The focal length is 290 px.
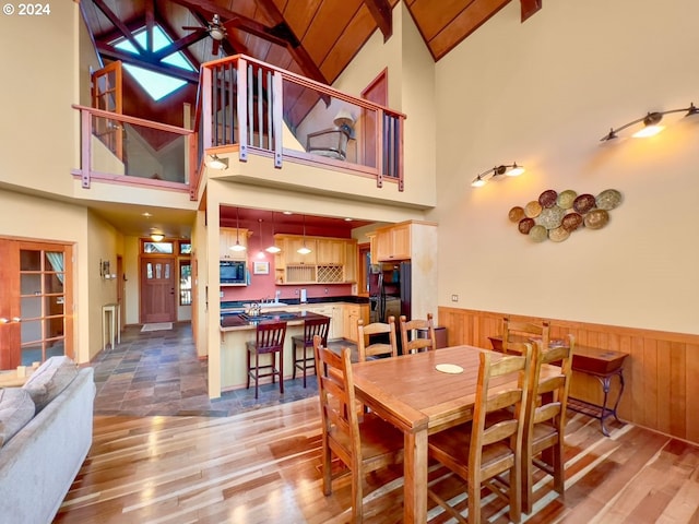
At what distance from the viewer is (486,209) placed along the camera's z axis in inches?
164

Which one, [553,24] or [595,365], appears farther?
[553,24]

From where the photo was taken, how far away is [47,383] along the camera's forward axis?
199 centimetres

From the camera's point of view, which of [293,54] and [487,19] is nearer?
[487,19]

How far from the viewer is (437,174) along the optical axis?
16.1ft

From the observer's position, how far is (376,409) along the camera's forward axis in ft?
5.81

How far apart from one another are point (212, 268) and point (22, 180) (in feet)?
8.47

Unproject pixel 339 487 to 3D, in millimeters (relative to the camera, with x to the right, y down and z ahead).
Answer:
(-74, 1598, 2078)

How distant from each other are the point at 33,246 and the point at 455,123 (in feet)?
20.8

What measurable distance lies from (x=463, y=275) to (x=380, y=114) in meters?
2.75

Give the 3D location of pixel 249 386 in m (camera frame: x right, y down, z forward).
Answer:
(-1.31, 1.64, 3.86)

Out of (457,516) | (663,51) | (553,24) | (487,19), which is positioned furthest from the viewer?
(487,19)

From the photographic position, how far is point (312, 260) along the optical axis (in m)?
6.65

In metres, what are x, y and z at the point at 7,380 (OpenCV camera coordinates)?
(-2.90, 1.00, 2.48)

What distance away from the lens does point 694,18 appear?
8.35 feet

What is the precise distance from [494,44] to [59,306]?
736 cm

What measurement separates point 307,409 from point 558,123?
14.3 feet

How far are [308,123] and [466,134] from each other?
4.21m

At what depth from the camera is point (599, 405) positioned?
3.12m

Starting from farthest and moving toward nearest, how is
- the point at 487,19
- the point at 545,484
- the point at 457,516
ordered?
the point at 487,19 > the point at 545,484 > the point at 457,516

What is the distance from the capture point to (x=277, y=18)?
5.86 m

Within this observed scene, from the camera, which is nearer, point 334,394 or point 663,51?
point 334,394

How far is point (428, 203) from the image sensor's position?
4.86 meters
